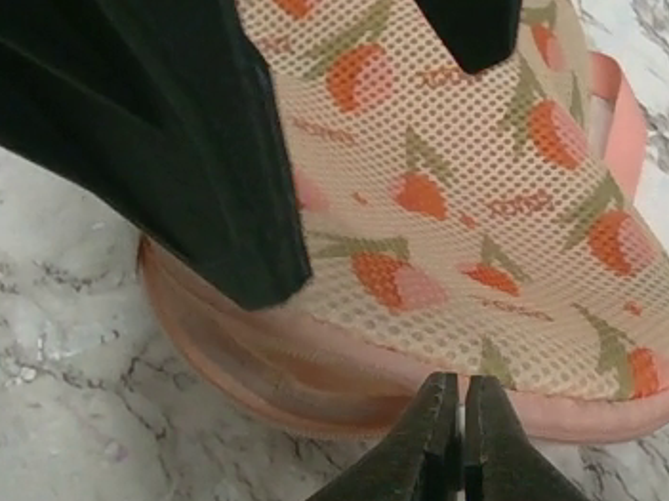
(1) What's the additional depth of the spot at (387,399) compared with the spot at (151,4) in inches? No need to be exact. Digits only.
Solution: 3
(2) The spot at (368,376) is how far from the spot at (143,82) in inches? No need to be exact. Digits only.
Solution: 3
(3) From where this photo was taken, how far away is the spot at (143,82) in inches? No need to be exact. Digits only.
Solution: 4
